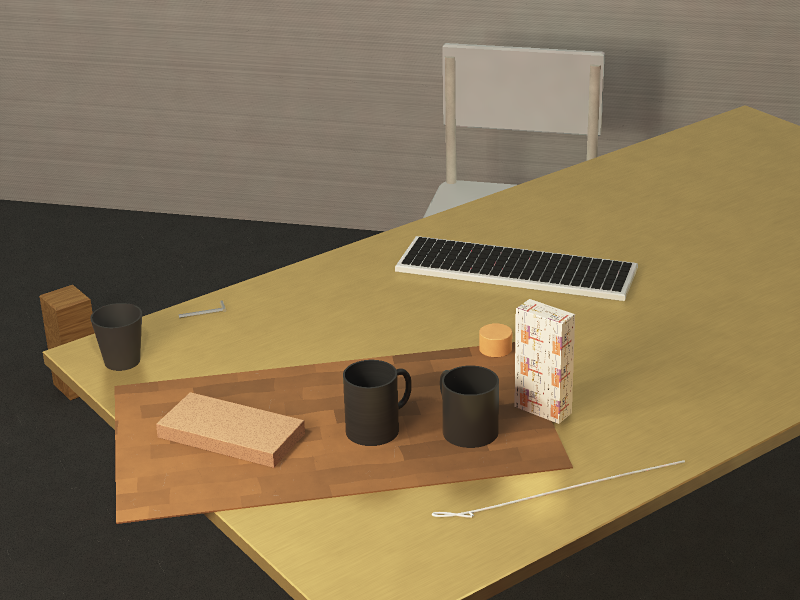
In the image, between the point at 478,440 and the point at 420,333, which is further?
the point at 420,333

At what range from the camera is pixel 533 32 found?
450.5 cm

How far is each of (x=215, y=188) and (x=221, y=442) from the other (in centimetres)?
275.8

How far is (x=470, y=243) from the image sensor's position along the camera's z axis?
292.6 cm

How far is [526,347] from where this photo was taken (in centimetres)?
237.9

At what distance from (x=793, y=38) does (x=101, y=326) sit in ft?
8.34

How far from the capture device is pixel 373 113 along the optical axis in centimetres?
475.2

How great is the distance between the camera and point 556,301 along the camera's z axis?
2753 millimetres

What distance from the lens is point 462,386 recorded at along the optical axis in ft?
7.86

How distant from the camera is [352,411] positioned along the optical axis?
7.690ft

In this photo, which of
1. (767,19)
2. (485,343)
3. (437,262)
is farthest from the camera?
(767,19)

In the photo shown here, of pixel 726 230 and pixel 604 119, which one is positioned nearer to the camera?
pixel 726 230

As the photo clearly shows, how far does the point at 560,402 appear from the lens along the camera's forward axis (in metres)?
2.38

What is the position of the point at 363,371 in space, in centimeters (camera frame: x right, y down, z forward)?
(-5.7, 11.2, 238.9)

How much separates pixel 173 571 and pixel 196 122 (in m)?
1.88

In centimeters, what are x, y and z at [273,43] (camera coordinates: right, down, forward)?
(-39.1, -79.2, 471.7)

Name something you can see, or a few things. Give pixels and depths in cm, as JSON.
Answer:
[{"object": "keyboard", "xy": [518, 268], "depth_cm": 283.2}]

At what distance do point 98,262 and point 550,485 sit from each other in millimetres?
2824
